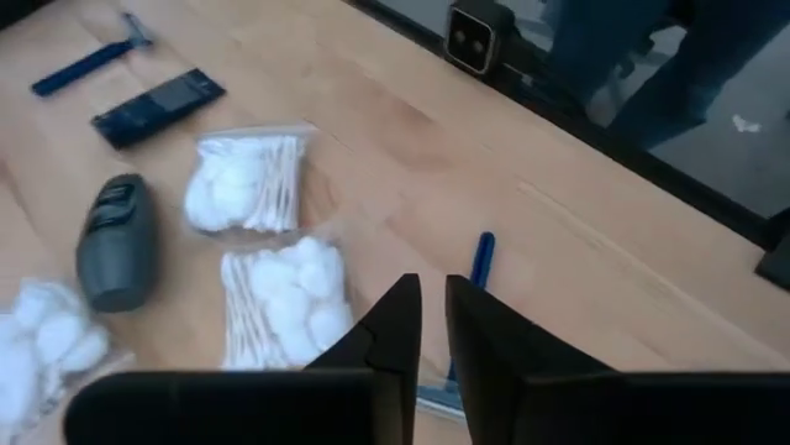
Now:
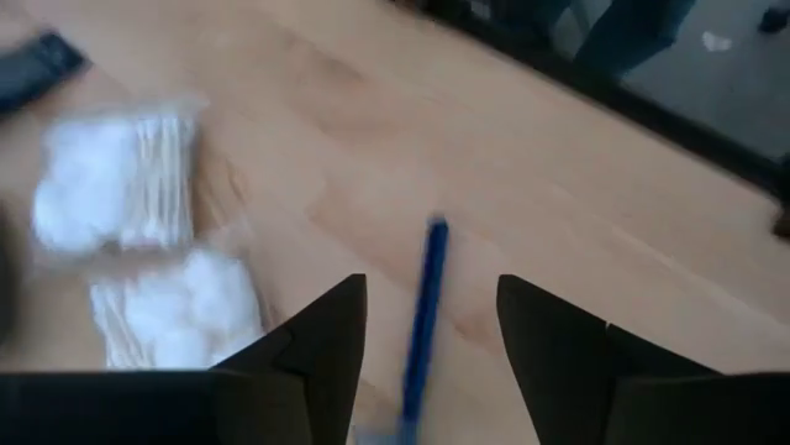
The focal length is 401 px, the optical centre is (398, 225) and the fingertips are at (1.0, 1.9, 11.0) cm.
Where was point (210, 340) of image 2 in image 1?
[311, 303]
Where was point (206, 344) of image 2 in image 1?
[308, 305]
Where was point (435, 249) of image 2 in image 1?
[484, 252]
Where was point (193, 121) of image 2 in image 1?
[304, 143]
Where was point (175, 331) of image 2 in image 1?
[285, 294]
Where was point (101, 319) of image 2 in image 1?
[228, 279]
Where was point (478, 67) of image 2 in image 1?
[522, 124]
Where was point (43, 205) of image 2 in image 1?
[193, 194]
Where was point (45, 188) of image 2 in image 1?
[195, 182]
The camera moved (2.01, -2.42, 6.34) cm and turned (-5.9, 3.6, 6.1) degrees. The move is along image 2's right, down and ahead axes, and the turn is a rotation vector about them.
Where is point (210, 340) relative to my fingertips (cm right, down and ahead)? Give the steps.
Match in image 1: (311, 303)
Lens distortion: small
With the camera's turn undone = (311, 303) rotated by (5.9, -3.6, -6.1) degrees = (292, 272)
Parallax in x = 292 - 210 = 82 px
Pixels from centre = 292 - 398 = -106 px
Depth = (focal length · move right - pixels from centre · move ahead) / parallax = (401 · 2.01 - (-106) · 6.34) / 82 = (806.01 - (-672.04)) / 82 = 1478.05 / 82 = 18.0 cm
Right of the camera = (x - centre x) · depth / focal length = (210 - 398) · 18.0 / 401 = -8.4 cm
Down from the camera = (y - centre y) · depth / focal length = (340 - 225) · 18.0 / 401 = 5.2 cm
From the fingertips = (right, down, depth) - fingertips = (-8.4, 5.2, 18.0) - (1.0, 1.9, 11.0) = (-9.4, 3.3, 7.0) cm
Would the fingertips close on that exact spot? no
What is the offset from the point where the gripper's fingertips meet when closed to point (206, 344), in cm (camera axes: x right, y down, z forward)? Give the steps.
Match in image 1: (308, 305)
Lens distortion: small
With the camera's turn undone = (308, 305) rotated by (5.9, -3.6, -6.1) degrees = (290, 274)
Parallax in x = 290 - 206 = 84 px
Pixels from centre = 290 - 398 = -108 px
Depth = (focal length · move right - pixels from centre · move ahead) / parallax = (401 · 2.01 - (-108) · 6.34) / 84 = (806.01 - (-684.72)) / 84 = 1490.73 / 84 = 17.7 cm
Right of the camera = (x - centre x) · depth / focal length = (206 - 398) · 17.7 / 401 = -8.5 cm
Down from the camera = (y - centre y) · depth / focal length = (344 - 225) · 17.7 / 401 = 5.3 cm
From the fingertips = (right, down, depth) - fingertips = (-8.5, 5.3, 17.7) - (1.0, 1.9, 11.0) = (-9.5, 3.4, 6.7) cm
Would the fingertips close on that exact spot? no
